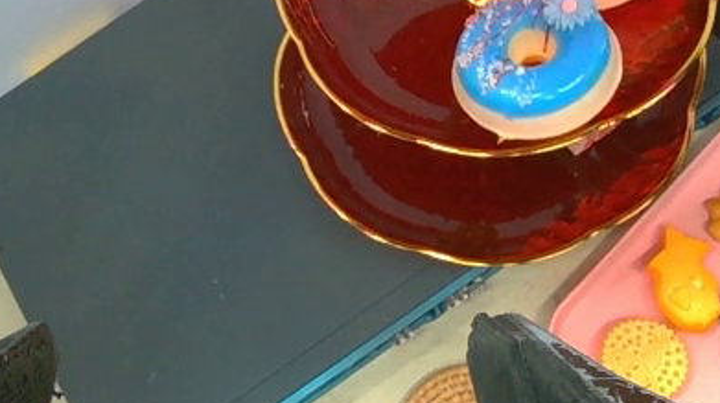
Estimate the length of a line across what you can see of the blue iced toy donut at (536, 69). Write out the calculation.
Real span: about 6.7 cm
Edges: (455, 62), (621, 62)
Apparent span = 621 - 455 = 166 px
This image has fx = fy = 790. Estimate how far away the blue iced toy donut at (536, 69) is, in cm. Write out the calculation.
Distance from the camera = focal length * real span / apparent span = 790 * 6.7 / 166 = 31.9 cm
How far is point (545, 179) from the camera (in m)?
0.44
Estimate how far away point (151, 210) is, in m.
0.49
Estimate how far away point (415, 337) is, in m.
0.48
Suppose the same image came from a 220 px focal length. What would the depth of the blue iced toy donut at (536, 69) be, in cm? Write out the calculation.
Distance from the camera = focal length * real span / apparent span = 220 * 6.7 / 166 = 8.9 cm
